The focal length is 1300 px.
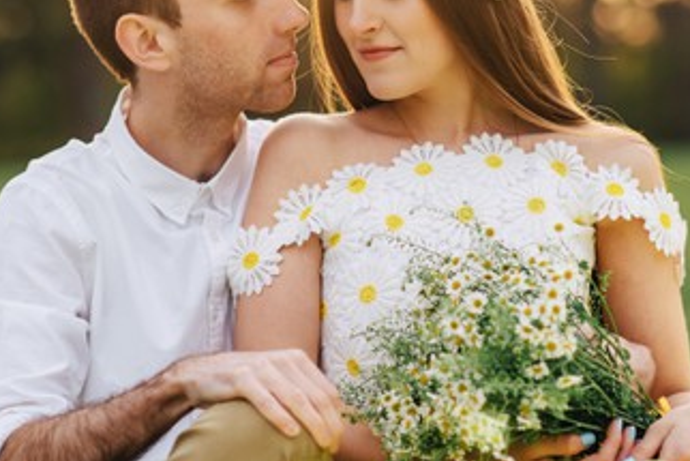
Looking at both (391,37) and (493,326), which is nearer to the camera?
(493,326)

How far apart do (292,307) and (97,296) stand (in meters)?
0.51

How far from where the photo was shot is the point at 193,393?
2.97 meters

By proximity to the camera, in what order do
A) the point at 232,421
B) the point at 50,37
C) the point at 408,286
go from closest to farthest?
the point at 232,421 < the point at 408,286 < the point at 50,37

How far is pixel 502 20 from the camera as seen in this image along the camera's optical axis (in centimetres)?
373

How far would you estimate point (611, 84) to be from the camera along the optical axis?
40.4 meters

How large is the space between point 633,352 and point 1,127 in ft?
128

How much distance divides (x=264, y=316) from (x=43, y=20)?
35441 millimetres

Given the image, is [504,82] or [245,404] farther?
[504,82]

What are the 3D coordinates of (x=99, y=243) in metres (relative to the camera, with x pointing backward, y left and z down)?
(-3.49, 0.65, 0.03)

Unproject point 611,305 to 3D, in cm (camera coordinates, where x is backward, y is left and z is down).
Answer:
(-360, -74, 21)

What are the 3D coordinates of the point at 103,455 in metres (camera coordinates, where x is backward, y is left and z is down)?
(-3.13, 0.57, 0.53)

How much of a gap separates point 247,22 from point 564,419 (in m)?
1.59

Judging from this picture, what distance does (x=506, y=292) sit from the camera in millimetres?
2891

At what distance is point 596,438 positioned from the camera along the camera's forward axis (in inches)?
120

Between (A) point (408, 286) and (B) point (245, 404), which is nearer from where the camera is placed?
(B) point (245, 404)

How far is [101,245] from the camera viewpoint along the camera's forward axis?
3496mm

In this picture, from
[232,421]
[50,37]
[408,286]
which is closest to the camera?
[232,421]

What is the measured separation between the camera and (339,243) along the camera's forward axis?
11.6 ft

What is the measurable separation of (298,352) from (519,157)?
3.50 ft

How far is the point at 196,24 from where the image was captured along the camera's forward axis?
3.77 meters

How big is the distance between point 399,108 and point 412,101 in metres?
0.06

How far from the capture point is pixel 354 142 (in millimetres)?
3784
